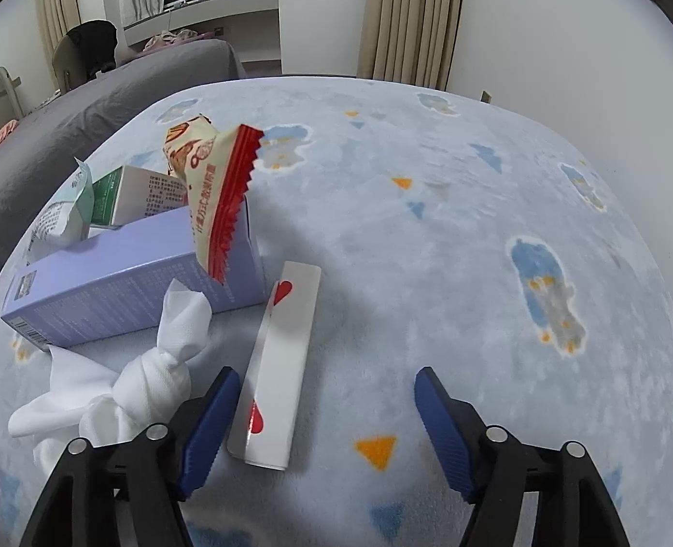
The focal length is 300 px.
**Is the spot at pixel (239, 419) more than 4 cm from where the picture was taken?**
Yes

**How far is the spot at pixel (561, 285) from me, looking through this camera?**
~15.6 cm

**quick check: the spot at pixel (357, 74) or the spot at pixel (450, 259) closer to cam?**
The spot at pixel (450, 259)

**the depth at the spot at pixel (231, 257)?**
~10.9 cm

